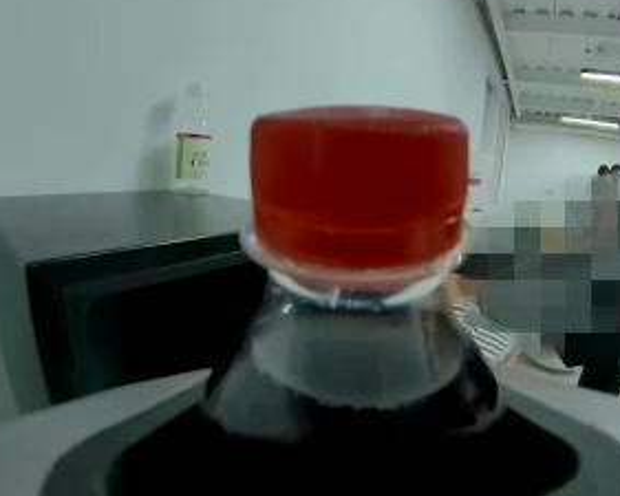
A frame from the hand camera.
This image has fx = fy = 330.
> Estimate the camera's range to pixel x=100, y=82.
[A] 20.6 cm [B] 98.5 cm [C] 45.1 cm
C
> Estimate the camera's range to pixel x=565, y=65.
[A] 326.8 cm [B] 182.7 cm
A
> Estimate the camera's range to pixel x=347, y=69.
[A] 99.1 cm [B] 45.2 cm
A
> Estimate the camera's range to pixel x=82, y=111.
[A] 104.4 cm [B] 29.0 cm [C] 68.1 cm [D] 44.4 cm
D
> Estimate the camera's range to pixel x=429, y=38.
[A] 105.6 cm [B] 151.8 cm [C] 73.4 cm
B
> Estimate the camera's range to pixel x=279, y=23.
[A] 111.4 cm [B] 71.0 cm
B
